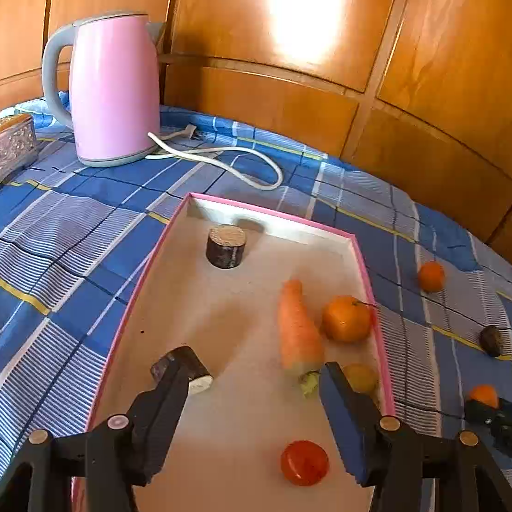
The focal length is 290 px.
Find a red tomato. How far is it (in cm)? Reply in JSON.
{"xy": [305, 462], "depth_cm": 14.4}
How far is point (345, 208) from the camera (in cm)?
39.2
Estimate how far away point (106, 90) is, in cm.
27.6
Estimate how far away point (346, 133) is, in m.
0.44
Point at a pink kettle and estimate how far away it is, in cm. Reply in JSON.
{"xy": [114, 88], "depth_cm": 27.8}
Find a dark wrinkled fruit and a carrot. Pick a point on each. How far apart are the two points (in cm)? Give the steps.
Dark wrinkled fruit: at (491, 341), depth: about 26.3 cm
Carrot: at (299, 326), depth: about 20.6 cm
Offset across the image: about 27.3 cm
Depth offset = 26.3 - 20.6 = 5.7 cm
Straight-line distance = sqrt(offset across the image^2 + depth offset^2) = sqrt(27.3^2 + 5.7^2) = 27.9 cm
